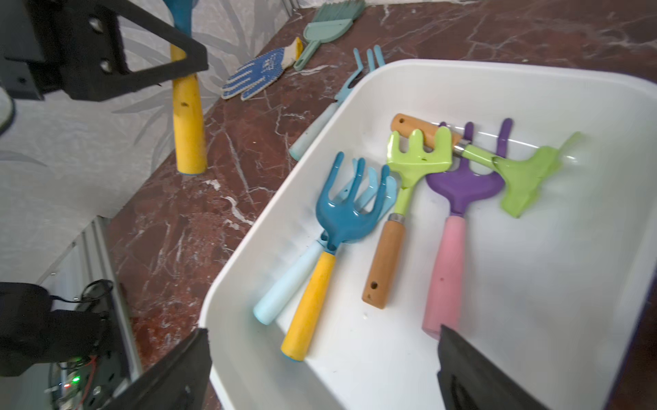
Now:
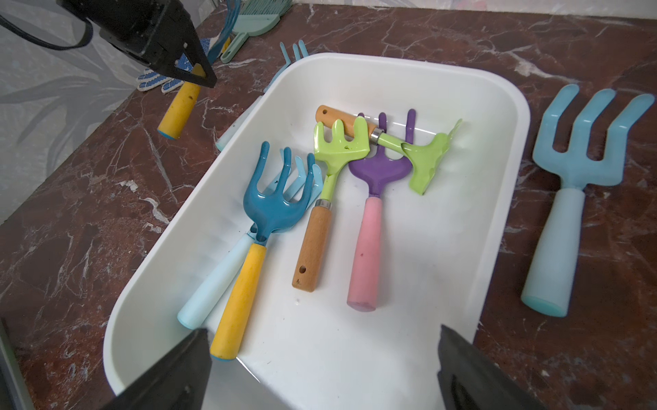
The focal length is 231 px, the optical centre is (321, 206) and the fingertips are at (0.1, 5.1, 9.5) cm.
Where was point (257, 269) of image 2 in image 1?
[327, 277]
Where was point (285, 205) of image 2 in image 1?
[355, 215]
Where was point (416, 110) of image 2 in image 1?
[514, 120]
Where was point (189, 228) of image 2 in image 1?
[267, 231]
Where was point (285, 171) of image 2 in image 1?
[357, 181]
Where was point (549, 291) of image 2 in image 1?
out of view
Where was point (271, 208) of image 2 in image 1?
[341, 217]
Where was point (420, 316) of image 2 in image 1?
[511, 354]
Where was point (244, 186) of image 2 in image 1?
[317, 194]
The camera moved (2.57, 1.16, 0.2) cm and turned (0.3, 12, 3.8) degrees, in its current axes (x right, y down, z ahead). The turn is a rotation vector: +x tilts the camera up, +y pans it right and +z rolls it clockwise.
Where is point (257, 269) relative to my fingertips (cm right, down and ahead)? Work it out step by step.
Match in image 1: (327, 277)
Lens distortion: small
Without the rotation = (327, 277) rotated by (-0.3, -12, -3.8) degrees = (283, 280)
Parallax in x = 283 − 257 = 26 px
Pixels from centre = 283 − 321 = -38 px
Depth = (focal length × move right − pixels from centre × move ahead) / parallax = (231 × 2.57 − (-38) × 0.2) / 26 = (593.67 − (-7.6)) / 26 = 601.27 / 26 = 23.1 cm
Right of the camera ≈ -6.4 cm
Down from the camera ≈ 5.9 cm
Offset = (right, down, depth) − fingertips = (-6.4, 5.9, 23.1) − (0.1, 5.1, 9.5) = (-6.5, 0.8, 13.6) cm
If I closed now, would that point be between the fingertips? no
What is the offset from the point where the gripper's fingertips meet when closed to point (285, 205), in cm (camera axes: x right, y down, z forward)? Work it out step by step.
Match in image 1: (355, 215)
Lens distortion: small
Without the rotation = (355, 215) rotated by (-0.3, -12, -3.8) degrees = (307, 215)
Parallax in x = 307 − 285 = 22 px
Pixels from centre = 307 − 321 = -14 px
Depth = (focal length × move right − pixels from centre × move ahead) / parallax = (231 × 2.57 − (-14) × 0.2) / 22 = (593.67 − (-2.8)) / 22 = 596.47 / 22 = 27.1 cm
Right of the camera = (x − centre x) × depth / focal length = (285 − 321) × 27.1 / 231 = -4.2 cm
Down from the camera = (y − centre y) × depth / focal length = (205 − 206) × 27.1 / 231 = -0.1 cm
Offset = (right, down, depth) − fingertips = (-4.2, -0.1, 27.1) − (0.1, 5.1, 9.5) = (-4.3, -5.2, 17.6) cm
If I closed now, would that point be between the fingertips? no
